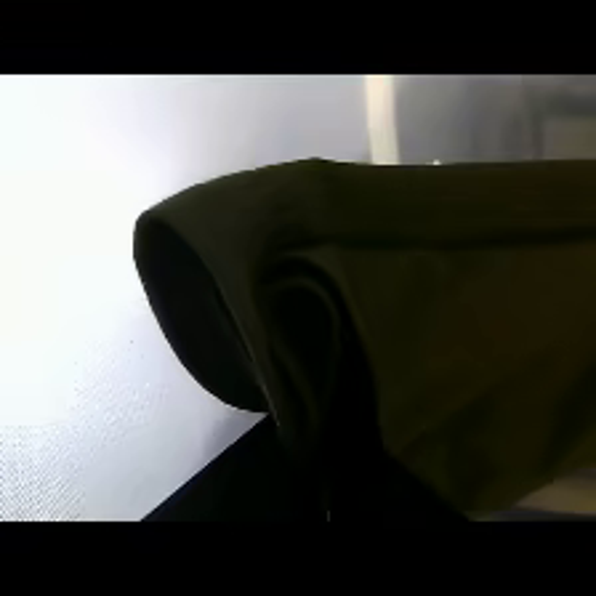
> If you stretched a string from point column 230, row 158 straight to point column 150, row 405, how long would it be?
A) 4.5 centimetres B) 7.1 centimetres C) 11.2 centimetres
B
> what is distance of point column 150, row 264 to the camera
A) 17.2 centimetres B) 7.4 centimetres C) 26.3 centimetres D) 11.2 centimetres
A
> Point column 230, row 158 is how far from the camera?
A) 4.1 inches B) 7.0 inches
B
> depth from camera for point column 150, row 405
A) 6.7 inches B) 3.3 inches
A
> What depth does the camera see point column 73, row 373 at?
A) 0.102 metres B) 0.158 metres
B
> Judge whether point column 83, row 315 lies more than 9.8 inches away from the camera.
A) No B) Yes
A
